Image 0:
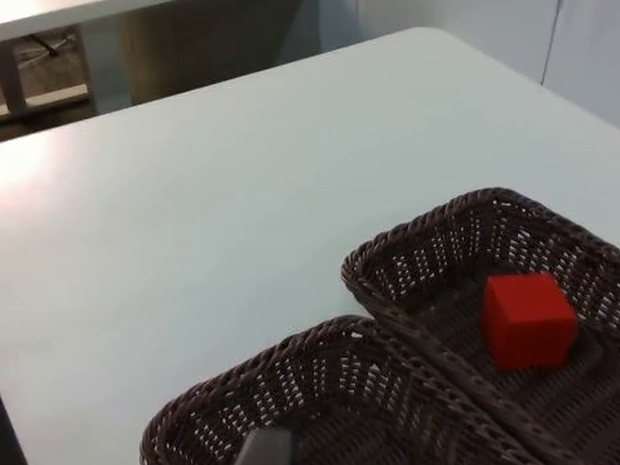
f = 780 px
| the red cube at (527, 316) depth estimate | 550 mm |
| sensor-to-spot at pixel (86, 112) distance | 2311 mm |
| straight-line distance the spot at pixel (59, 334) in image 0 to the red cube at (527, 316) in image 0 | 360 mm |
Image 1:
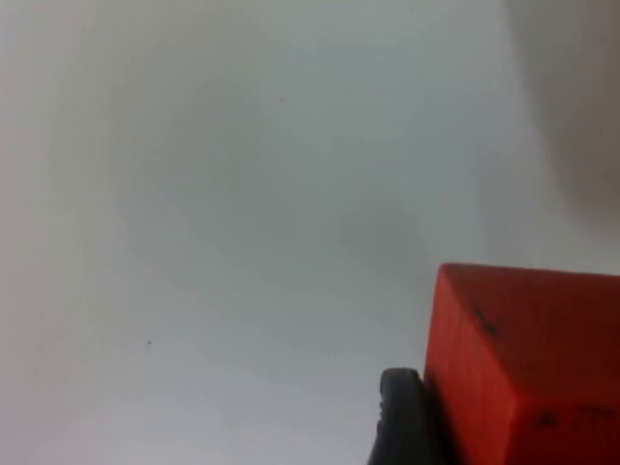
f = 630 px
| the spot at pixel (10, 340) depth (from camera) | 238 mm |
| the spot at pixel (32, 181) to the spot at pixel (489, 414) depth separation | 163 mm |
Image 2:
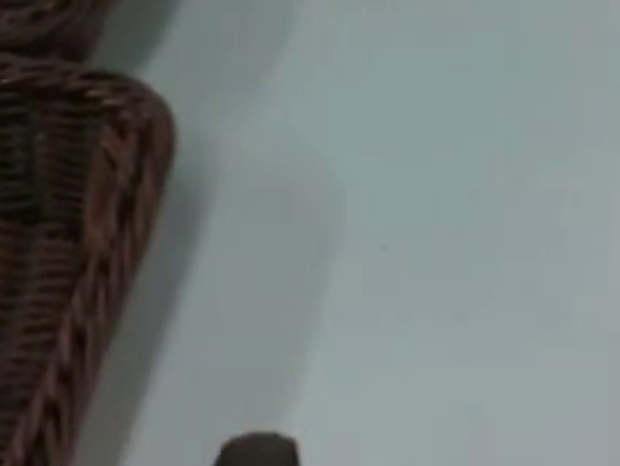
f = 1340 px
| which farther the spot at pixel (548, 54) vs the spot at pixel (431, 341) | The spot at pixel (548, 54) |
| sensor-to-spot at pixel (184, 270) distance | 478 mm |
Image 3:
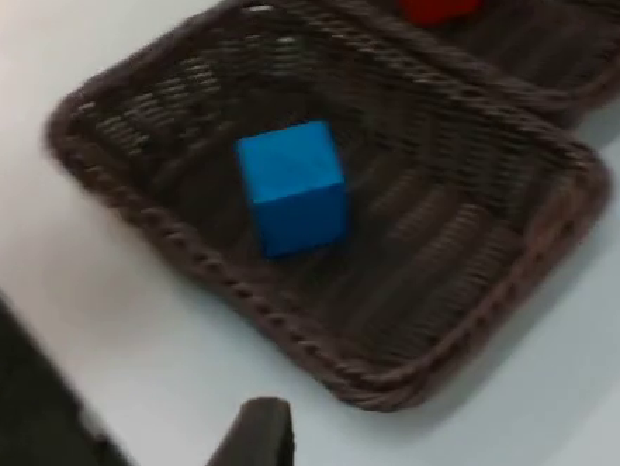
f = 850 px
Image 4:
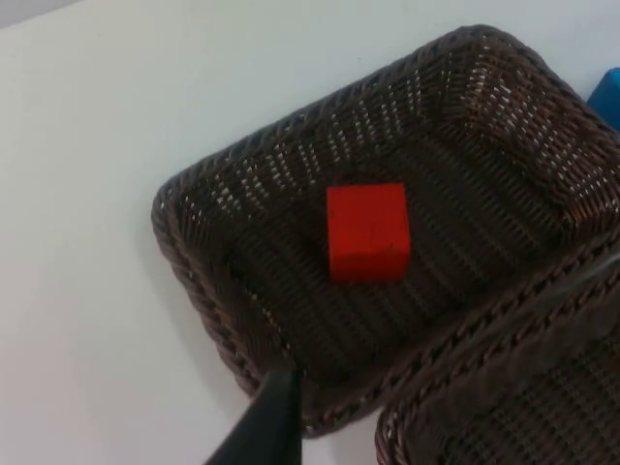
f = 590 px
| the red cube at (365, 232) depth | 364 mm |
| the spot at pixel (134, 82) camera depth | 501 mm |
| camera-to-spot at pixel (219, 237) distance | 414 mm |
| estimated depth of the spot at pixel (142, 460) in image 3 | 422 mm |
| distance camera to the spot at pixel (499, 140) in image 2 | 504 mm |
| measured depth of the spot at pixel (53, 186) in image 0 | 787 mm |
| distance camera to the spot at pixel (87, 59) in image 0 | 1246 mm |
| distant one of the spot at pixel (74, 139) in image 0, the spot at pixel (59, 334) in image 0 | The spot at pixel (74, 139) in image 0 |
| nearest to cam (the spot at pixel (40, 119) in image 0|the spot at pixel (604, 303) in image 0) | The spot at pixel (604, 303) in image 0 |
